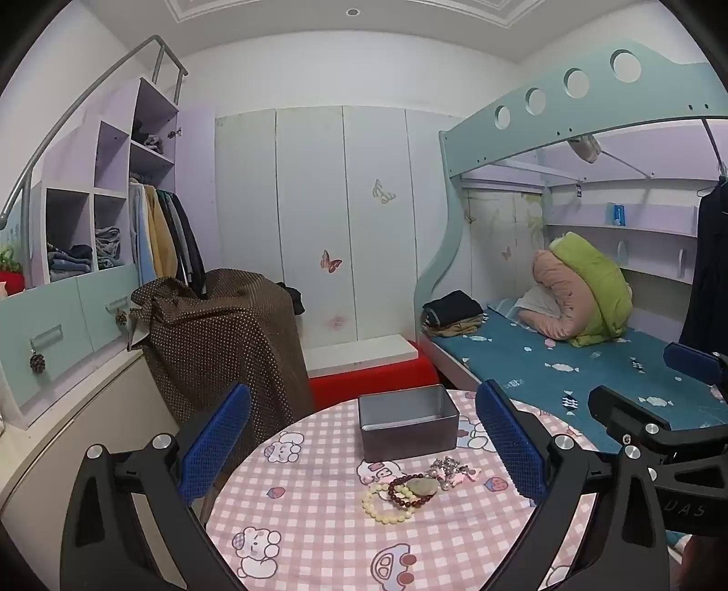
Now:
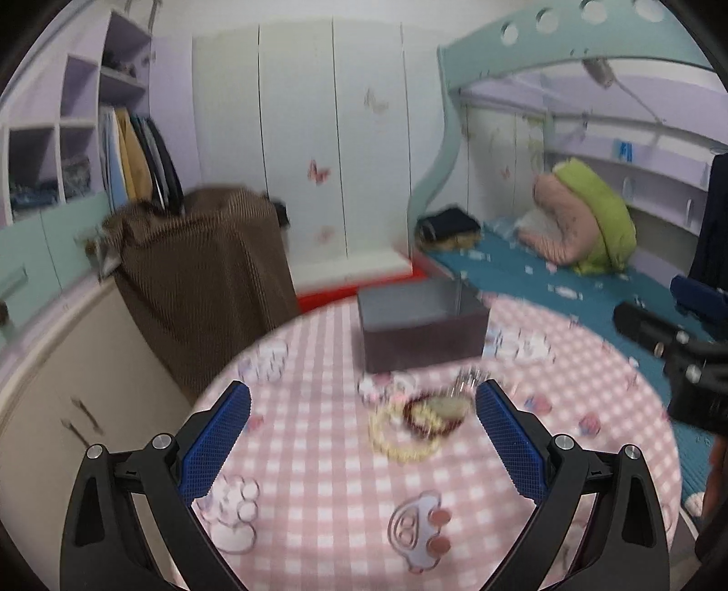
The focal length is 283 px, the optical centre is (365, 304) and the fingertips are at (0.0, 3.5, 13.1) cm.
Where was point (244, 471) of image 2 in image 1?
[269, 525]
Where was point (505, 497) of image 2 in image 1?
[458, 549]
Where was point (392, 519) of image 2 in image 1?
[374, 560]
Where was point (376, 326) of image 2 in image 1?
[372, 426]
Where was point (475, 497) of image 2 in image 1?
[435, 549]
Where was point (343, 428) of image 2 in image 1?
[344, 499]
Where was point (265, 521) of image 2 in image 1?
[284, 558]
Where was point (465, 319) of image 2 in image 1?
[443, 421]
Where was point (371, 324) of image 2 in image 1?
[368, 425]
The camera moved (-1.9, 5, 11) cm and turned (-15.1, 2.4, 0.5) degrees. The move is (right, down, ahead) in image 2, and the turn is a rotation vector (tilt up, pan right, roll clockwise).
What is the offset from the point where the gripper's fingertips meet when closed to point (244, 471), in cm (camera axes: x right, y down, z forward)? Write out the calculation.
Match in image 1: (269, 525)
Lens distortion: too large to triangulate
Depth by eye ≈ 21.4 cm
Right of the camera ≈ -11.5 cm
Down from the camera ≈ 15.7 cm
From the fingertips = (right, down, depth) - fingertips = (-11.5, 15.7, 21.4) - (0.0, 3.5, 13.1) = (-11.5, 12.2, 8.3) cm
Is that point where the fingertips would close? no
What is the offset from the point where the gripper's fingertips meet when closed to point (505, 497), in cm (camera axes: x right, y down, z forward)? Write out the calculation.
Match in image 1: (458, 549)
Lens distortion: significant, but it mostly cancels in the depth
With the camera's turn undone = (458, 549) rotated by (15.1, -2.4, -0.5) degrees = (433, 438)
Disparity in x = 433 - 505 = -72 px
Pixels from centre = 433 - 365 = 68 px
Depth = (focal length * move right - pixels from centre * move ahead) / disparity = (283 * (-1.9) - 68 * 11) / (-72) = (-537.7 - 748) / (-72) = -1285.7 / (-72) = 17.9 cm
Right of the camera ≈ 12.0 cm
Down from the camera ≈ 16.6 cm
From the fingertips = (right, down, depth) - fingertips = (12.0, 16.6, 17.9) - (0.0, 3.5, 13.1) = (12.0, 13.1, 4.8) cm
Is that point where the fingertips would close? no
